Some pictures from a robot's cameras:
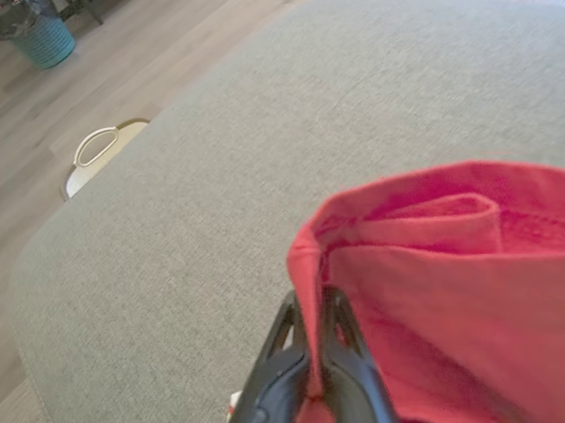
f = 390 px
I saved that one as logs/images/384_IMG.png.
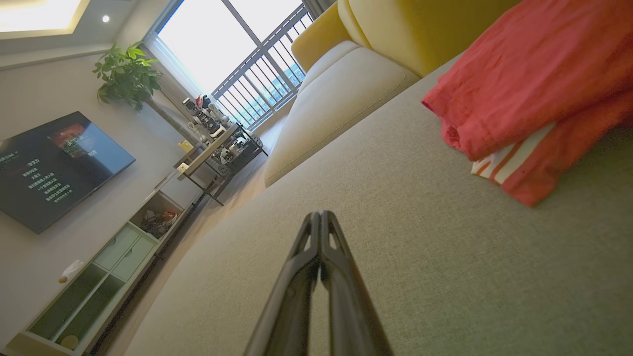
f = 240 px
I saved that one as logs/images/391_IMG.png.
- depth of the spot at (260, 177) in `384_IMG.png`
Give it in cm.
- Depth: 28.1 centimeters.
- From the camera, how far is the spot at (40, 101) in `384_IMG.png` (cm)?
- About 167.8 centimeters from the camera.
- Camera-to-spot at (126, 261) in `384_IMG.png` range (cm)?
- The depth is 29.3 centimeters.
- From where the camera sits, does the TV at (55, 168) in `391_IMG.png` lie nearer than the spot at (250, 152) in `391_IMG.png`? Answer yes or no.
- yes
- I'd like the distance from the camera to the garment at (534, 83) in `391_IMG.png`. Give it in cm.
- That's 15.7 centimeters.
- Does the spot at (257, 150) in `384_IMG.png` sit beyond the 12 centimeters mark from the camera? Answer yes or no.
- yes
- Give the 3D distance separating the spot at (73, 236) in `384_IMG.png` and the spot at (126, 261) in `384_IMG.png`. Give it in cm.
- That's roughly 9.0 centimeters.
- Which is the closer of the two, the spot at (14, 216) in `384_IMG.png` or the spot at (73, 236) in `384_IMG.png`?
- Going with the spot at (73, 236) in `384_IMG.png`.
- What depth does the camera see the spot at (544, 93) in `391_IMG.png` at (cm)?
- Looks like 14.6 centimeters.
